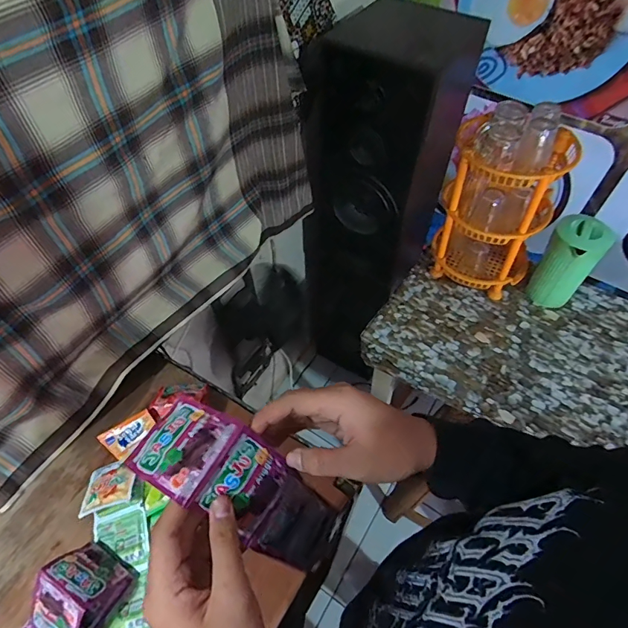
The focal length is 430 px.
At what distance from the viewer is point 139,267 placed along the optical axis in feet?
2.090

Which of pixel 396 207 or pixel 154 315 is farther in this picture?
pixel 396 207

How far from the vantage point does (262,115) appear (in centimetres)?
72.2

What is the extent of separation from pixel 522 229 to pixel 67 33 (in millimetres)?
874

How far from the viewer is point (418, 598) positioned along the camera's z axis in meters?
0.345

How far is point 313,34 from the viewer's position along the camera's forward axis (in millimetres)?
929

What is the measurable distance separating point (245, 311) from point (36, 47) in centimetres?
82.5

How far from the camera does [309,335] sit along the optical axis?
1.687m

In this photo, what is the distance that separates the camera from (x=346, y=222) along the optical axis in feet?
3.909

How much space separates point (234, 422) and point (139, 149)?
395 mm

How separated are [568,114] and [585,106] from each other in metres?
0.042

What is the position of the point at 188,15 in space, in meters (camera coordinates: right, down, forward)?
(-0.154, -0.366, 0.527)

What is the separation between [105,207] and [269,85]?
1.117ft

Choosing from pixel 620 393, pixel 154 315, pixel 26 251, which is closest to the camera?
pixel 26 251

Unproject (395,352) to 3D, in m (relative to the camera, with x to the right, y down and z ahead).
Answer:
(0.177, 0.083, 0.932)

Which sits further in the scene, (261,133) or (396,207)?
(396,207)

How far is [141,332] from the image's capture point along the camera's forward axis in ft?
2.234

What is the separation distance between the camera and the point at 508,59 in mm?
1095

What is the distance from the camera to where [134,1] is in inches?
18.09

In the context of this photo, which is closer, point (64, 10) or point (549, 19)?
point (64, 10)

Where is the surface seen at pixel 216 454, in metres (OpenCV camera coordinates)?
(-0.076, 0.109, 0.333)

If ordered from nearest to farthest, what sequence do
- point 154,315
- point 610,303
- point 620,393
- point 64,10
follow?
point 64,10 → point 154,315 → point 620,393 → point 610,303

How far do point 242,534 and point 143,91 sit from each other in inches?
19.81
